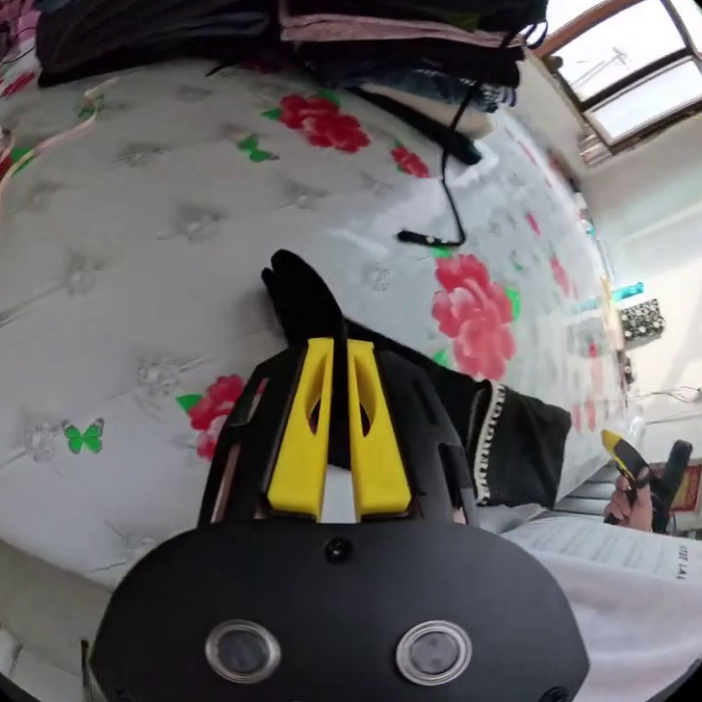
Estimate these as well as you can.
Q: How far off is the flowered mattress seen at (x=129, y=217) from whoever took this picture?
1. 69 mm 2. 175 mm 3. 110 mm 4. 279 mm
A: 2
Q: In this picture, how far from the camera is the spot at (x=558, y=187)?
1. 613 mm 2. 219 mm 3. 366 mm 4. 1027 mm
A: 4
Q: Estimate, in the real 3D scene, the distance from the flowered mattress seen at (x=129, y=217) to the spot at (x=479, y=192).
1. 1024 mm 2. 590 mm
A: 2
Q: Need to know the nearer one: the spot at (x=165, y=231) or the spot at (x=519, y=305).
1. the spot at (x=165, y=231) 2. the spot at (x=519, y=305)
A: 1
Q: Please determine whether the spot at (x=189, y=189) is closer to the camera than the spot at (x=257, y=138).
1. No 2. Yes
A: 2
